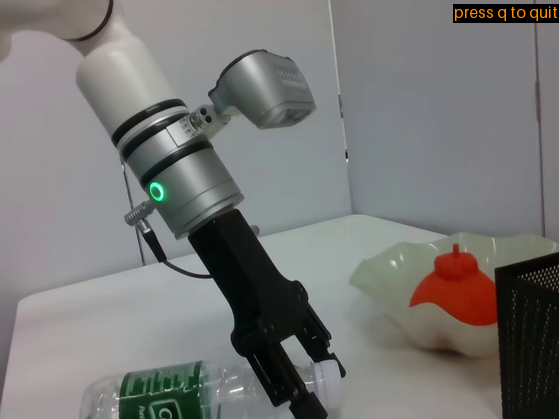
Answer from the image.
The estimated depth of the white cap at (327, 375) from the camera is 390 mm.
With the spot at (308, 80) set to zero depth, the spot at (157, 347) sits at -389 mm.
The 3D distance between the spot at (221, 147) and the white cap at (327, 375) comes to 563 mm.
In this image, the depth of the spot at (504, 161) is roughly 679 mm.
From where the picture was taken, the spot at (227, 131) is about 887 mm away.
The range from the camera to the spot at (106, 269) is 840 mm.
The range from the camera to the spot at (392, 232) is 854 mm.
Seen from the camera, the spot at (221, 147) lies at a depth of 886 mm.
